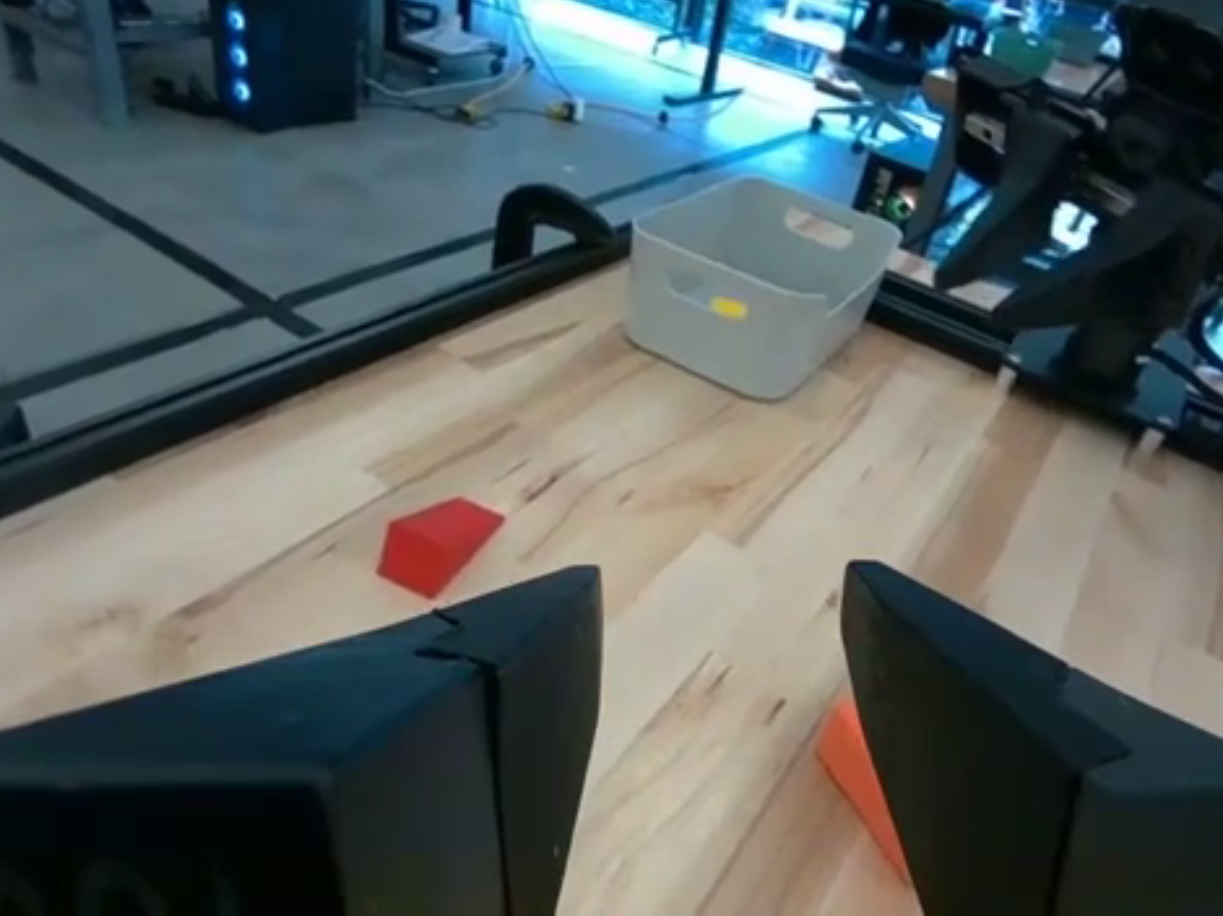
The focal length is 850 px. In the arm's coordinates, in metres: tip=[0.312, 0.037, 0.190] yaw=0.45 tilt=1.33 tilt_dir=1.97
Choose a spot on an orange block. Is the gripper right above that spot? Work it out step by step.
Orange block: pixel (841, 748)
Going straight down, the gripper lands: below the image
Offset right in the image ≈ 0.103 m
Offset up in the image ≈ 0.124 m
Image right, in the arm's axes = (cos(yaw), sin(yaw)) = (cos(0.45), sin(0.45)) = (0.900, 0.435)
Image up, in the arm's axes = (-sin(yaw), cos(yaw)) = (-0.435, 0.900)
Move = offset right × image right + offset up × image up = 0.103 × (0.900, 0.435) + 0.124 × (-0.435, 0.900) = (0.039, 0.156) m
New position = tip + move = (0.312, 0.037) + (0.039, 0.156) = (0.351, 0.193) m
Length of the move = √(0.039² + 0.156²) = 0.161 m
Lined up (within 0.02 m)? 0.161 ≥ 0.02, so no
